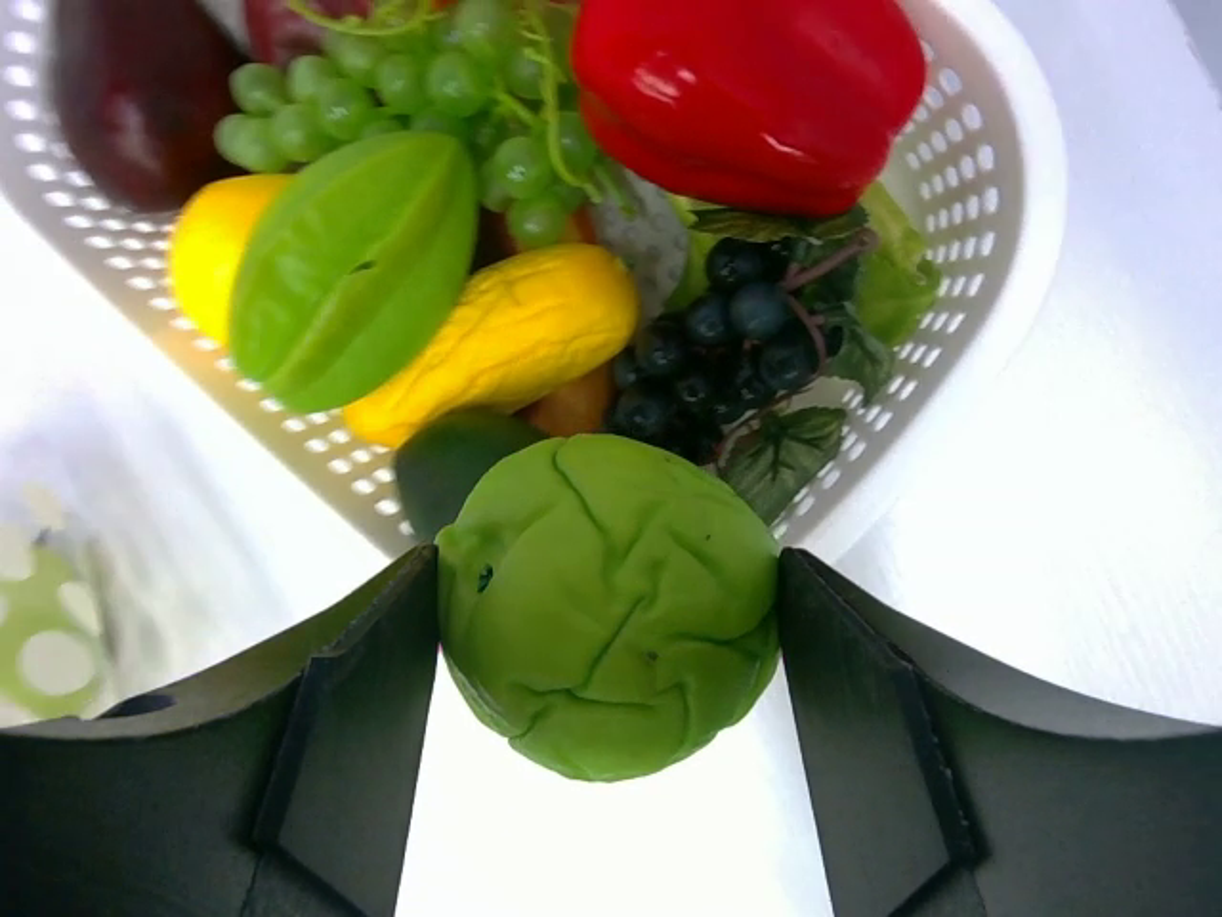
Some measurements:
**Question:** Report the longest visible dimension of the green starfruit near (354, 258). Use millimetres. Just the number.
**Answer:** 95

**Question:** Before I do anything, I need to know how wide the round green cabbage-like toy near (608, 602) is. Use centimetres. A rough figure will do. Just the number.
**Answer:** 6

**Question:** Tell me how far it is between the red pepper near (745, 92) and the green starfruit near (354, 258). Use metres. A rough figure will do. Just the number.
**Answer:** 0.12

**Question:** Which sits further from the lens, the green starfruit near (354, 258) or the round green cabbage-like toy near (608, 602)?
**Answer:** green starfruit

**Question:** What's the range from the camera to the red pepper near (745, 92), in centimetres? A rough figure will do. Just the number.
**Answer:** 19

